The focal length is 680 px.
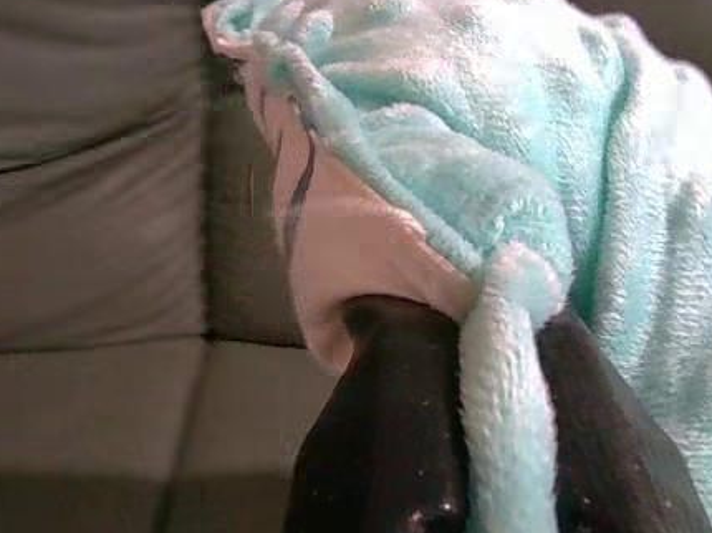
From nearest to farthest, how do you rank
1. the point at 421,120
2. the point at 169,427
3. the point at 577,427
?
the point at 577,427 < the point at 421,120 < the point at 169,427

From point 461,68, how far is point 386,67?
0.044ft

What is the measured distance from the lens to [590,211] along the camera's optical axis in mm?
108

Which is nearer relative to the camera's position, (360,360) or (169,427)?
(360,360)

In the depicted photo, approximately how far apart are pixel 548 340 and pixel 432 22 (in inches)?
3.30

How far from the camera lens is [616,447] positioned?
6.1cm

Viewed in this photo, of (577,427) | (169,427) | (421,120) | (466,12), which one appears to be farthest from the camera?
(169,427)

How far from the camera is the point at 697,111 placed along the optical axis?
0.402 ft

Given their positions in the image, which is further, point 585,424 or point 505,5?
point 505,5

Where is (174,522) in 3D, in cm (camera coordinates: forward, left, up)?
(52.3, 13.3, -19.0)

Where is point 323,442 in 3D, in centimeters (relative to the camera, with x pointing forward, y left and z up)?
(6.6, 0.3, -1.7)

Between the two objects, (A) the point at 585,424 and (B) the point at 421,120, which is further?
(B) the point at 421,120

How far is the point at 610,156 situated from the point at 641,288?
2.5 centimetres

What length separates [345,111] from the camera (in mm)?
117

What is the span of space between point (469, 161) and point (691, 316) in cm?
4.1

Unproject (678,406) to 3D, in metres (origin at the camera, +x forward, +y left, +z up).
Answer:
(0.092, -0.045, -0.020)

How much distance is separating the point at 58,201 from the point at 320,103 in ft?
1.792

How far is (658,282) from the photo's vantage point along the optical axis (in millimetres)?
101

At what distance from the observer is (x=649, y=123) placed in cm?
11.5

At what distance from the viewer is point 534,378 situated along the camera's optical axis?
0.064 m

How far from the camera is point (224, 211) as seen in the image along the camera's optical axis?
65.6cm

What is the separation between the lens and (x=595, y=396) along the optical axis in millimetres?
65

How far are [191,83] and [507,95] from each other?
563 millimetres
